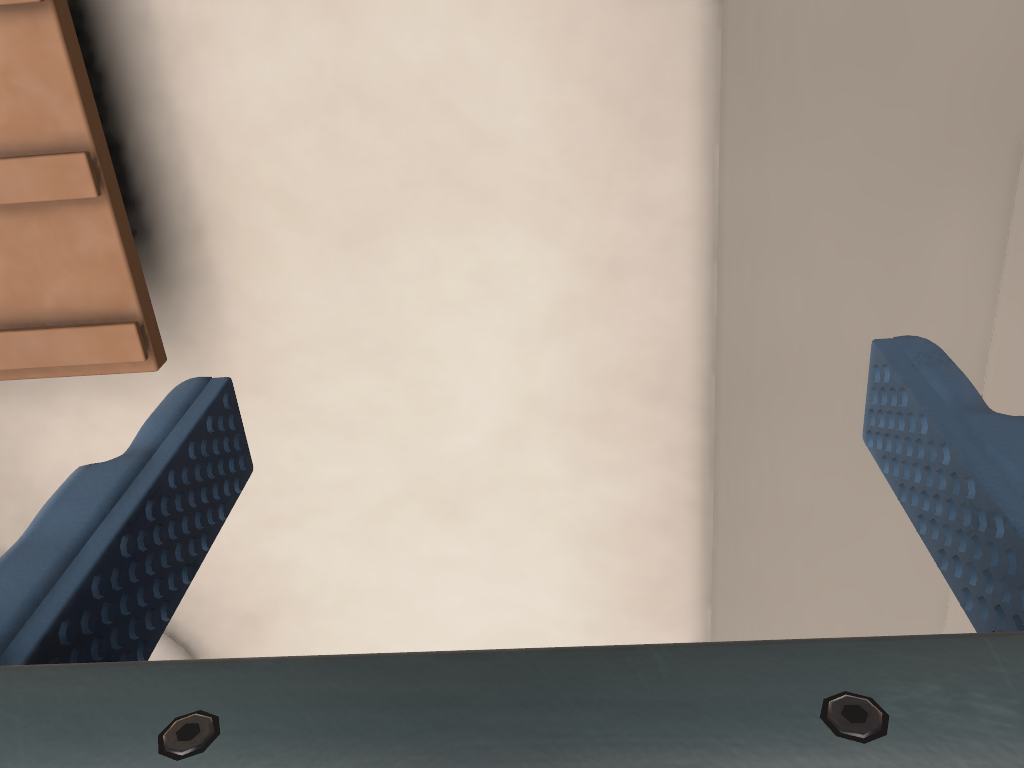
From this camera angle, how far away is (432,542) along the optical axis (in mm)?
1415

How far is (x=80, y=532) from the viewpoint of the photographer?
0.121m

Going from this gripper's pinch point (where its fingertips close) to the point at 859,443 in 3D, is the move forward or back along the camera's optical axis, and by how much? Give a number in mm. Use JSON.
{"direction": "forward", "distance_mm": 446}

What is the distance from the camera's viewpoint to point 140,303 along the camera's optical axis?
1089 millimetres

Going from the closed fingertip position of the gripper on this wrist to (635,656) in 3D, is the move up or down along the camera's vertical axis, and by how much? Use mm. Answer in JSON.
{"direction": "down", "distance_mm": 18}

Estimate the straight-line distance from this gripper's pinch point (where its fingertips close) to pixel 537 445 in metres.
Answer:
1.168

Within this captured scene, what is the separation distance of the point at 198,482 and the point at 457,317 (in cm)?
110.1

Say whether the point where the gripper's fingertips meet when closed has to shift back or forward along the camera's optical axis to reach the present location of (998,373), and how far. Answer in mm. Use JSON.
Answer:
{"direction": "forward", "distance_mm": 193}

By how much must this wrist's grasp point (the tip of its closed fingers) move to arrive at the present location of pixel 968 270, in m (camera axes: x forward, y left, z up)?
(0.262, -0.206, 0.057)

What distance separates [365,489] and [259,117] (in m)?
0.553

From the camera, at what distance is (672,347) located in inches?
49.15

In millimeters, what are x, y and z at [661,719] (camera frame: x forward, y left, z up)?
(68, -11, -25)

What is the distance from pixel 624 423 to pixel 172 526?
118.8cm

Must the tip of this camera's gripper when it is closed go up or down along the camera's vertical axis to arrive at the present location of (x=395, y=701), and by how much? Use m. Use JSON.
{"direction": "down", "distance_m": 0.021}

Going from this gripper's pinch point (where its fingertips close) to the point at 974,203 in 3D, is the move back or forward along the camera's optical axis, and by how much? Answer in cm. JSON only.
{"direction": "forward", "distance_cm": 25.1}

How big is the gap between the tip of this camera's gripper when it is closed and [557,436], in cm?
116.0

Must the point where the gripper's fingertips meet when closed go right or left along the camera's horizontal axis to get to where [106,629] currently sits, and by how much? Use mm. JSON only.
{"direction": "left", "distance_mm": 58}

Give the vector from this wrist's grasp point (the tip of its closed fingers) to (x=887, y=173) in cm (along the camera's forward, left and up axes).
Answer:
(36.3, -21.0, 12.5)

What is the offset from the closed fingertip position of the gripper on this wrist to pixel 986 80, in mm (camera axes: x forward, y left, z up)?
(233, -199, 136)

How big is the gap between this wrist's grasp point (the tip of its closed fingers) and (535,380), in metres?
1.117
